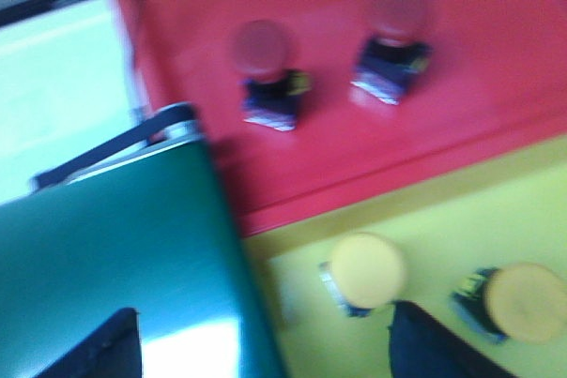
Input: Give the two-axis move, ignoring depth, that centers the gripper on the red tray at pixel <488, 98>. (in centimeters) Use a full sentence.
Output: Centering the claw on the red tray means moving it 15.4 centimetres to the right and 3.2 centimetres up.
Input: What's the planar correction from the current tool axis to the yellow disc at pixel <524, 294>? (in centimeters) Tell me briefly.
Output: Go 12.1 centimetres to the right and 4.4 centimetres down.
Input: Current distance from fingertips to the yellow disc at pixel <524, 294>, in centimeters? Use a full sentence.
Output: Right now, the yellow disc at pixel <524, 294> is 16.2 centimetres from the gripper tips.
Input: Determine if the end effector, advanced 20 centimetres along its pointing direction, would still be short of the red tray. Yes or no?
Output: Yes
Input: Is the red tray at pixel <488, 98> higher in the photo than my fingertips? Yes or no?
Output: Yes.
